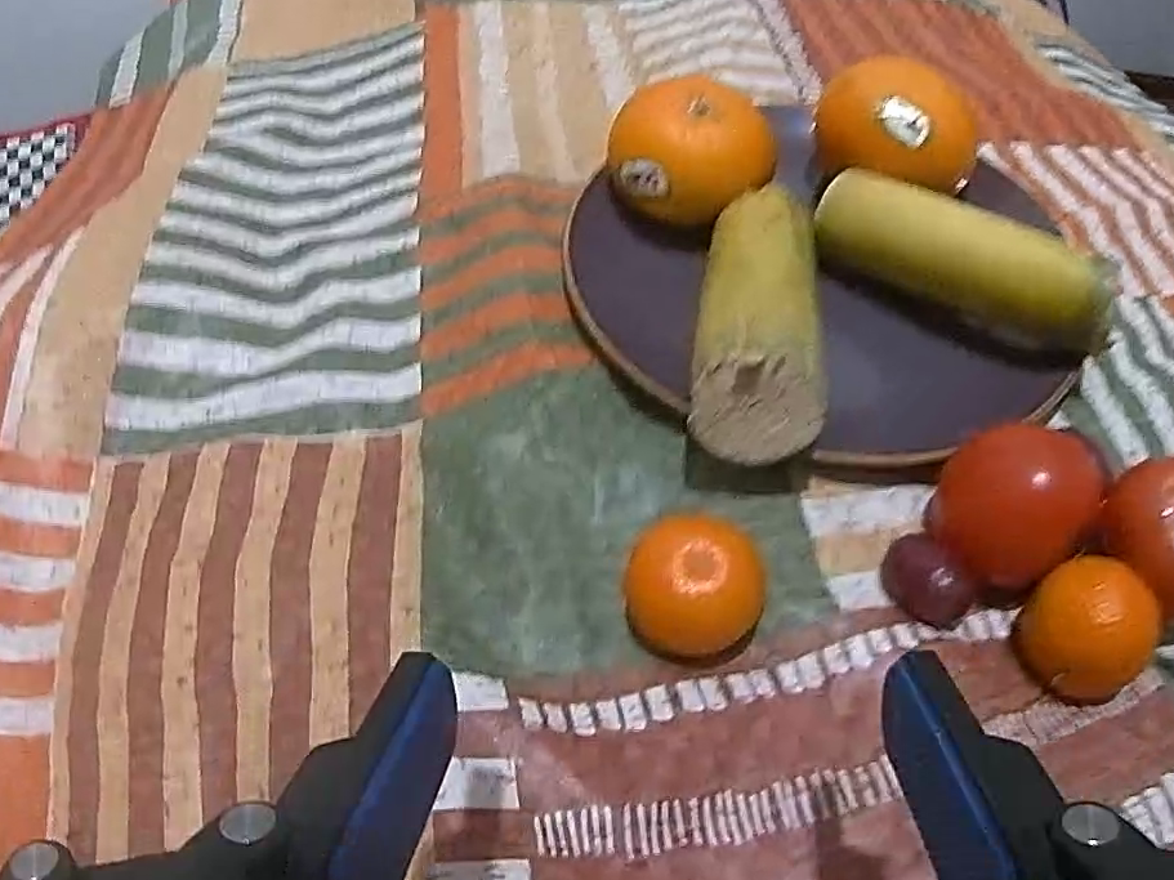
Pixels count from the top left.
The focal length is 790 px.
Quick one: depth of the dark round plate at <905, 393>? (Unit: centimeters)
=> around 25 centimeters
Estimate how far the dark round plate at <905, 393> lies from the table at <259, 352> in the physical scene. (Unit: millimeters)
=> around 230 millimeters
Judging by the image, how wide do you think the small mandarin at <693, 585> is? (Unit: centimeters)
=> around 3 centimeters
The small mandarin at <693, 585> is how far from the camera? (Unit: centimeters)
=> around 18 centimeters
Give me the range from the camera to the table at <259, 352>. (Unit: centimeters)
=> around 26 centimeters
